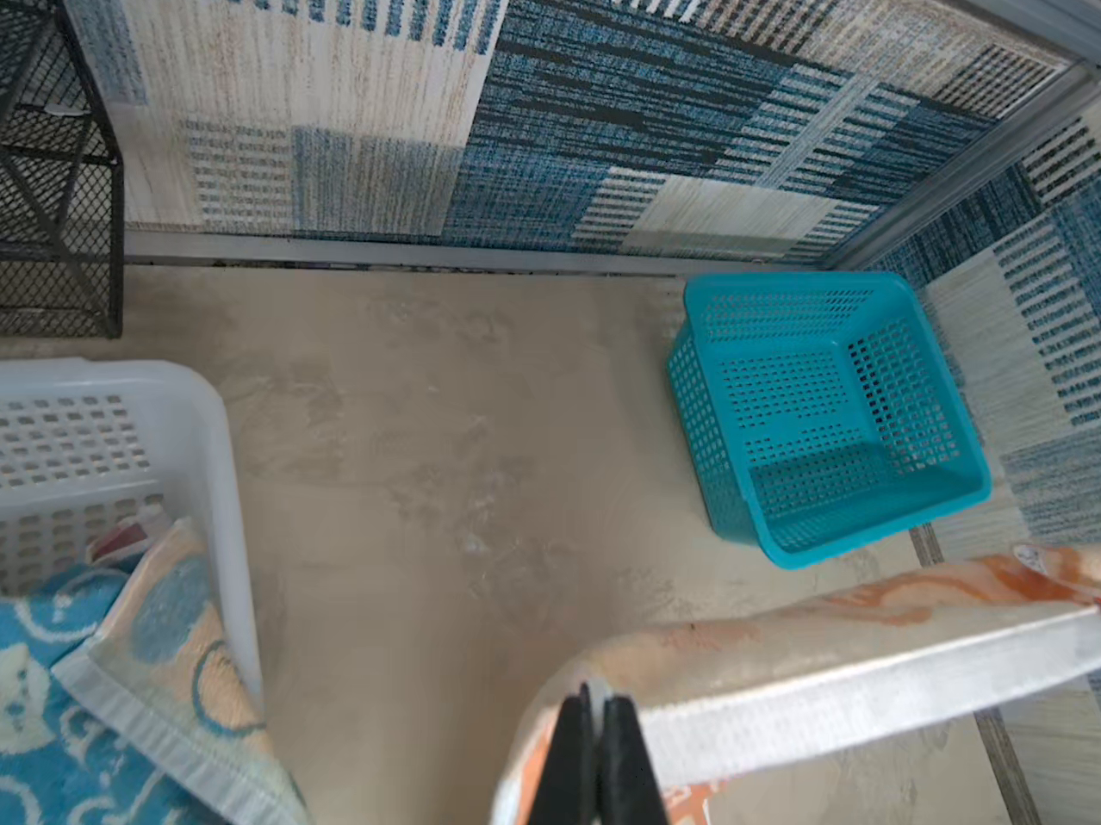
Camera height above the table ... 48.5 cm
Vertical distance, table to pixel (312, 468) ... 0.0 cm
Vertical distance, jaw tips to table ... 38.8 cm
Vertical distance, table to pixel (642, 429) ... 0.0 cm
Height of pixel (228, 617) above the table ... 10.7 cm
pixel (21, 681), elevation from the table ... 7.1 cm
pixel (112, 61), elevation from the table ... 13.1 cm
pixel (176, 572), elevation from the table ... 9.3 cm
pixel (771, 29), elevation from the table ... 26.0 cm
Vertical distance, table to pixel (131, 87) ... 11.4 cm
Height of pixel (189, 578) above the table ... 9.7 cm
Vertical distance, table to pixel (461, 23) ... 20.6 cm
